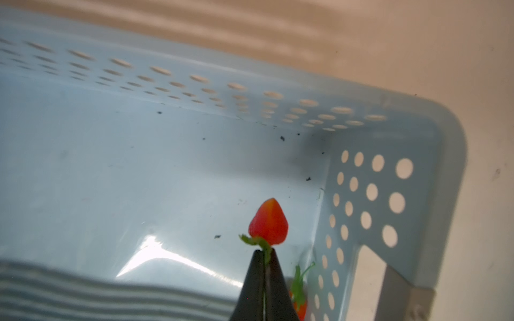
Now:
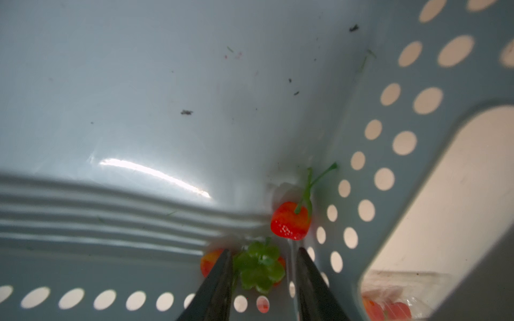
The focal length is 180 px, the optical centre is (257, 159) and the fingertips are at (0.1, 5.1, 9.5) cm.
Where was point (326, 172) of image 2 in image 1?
[311, 267]
